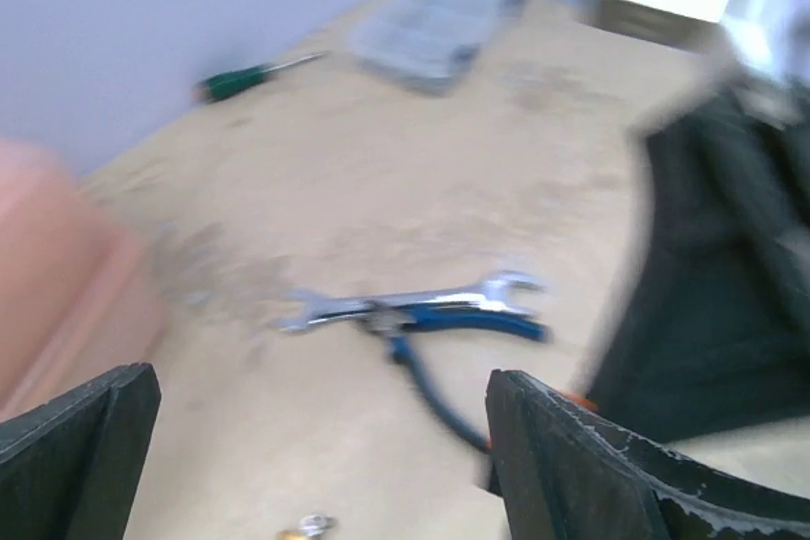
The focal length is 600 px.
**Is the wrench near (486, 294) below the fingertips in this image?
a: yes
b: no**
b

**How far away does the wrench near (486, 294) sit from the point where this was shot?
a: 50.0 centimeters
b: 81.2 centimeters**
a

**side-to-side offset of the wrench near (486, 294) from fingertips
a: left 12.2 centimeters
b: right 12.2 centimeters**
b

